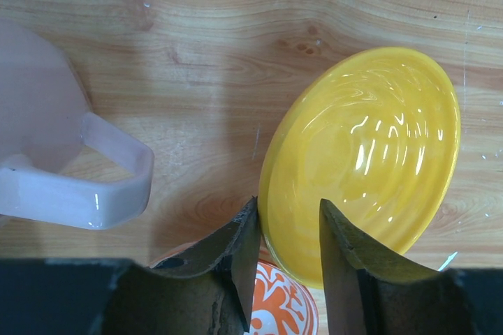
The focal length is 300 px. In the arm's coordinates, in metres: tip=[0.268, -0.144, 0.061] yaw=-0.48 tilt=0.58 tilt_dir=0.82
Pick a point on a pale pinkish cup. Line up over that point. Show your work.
Pale pinkish cup: at (49, 111)
Going straight down, the gripper lands at: (287, 199)
Offset right in the picture ≈ -0.091 m
Offset up in the picture ≈ 0.049 m
Picture right, in the arm's axes = (cos(yaw), sin(yaw)) = (cos(-0.48), sin(-0.48)) = (0.887, -0.462)
Picture up, in the arm's axes = (-sin(yaw), cos(yaw)) = (0.462, 0.887)
Move = offset right × picture right + offset up × picture up = -0.091 × (0.887, -0.462) + 0.049 × (0.462, 0.887) = (-0.058, 0.086) m
Target = tip + move = (0.268, -0.144) + (-0.058, 0.086) = (0.210, -0.058) m
Length of the move = √((-0.058)² + 0.086²) = 0.104 m
Lined up before the move (within 0.02 m)? 0.104 ≥ 0.02, so no
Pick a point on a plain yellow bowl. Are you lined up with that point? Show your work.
Plain yellow bowl: at (362, 151)
Going straight down, the gripper lands at: (287, 199)
Offset right in the picture ≈ 0.048 m
Offset up in the picture ≈ 0.019 m
Picture right, in the arm's axes = (cos(yaw), sin(yaw)) = (cos(-0.48), sin(-0.48)) = (0.887, -0.462)
Picture up, in the arm's axes = (-sin(yaw), cos(yaw)) = (0.462, 0.887)
Move = offset right × picture right + offset up × picture up = 0.048 × (0.887, -0.462) + 0.019 × (0.462, 0.887) = (0.051, -0.005) m
Target = tip + move = (0.268, -0.144) + (0.051, -0.005) = (0.319, -0.149) m
Length of the move = √(0.051² + (-0.005)²) = 0.051 m
Lined up (within 0.02 m)? 0.051 ≥ 0.02, so no
